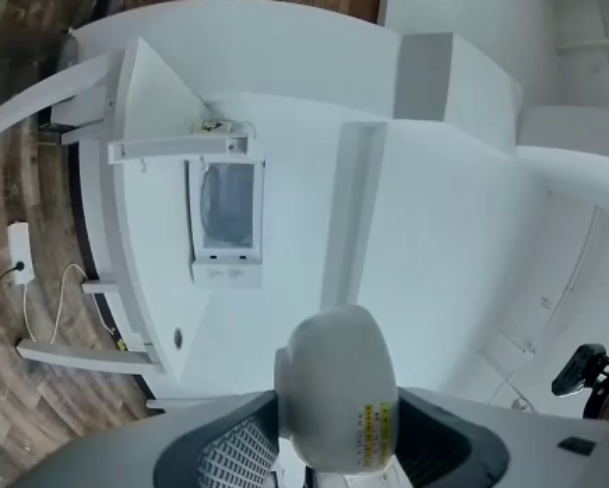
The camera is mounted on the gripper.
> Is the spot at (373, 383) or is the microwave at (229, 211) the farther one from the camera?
the microwave at (229, 211)
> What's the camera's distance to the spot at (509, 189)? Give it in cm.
94.3 centimetres
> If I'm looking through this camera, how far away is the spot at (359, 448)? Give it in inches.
2.7 inches
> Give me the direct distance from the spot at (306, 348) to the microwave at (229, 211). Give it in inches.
25.5 inches
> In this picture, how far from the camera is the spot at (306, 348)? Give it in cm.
9.6 centimetres
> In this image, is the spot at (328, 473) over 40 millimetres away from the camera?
yes
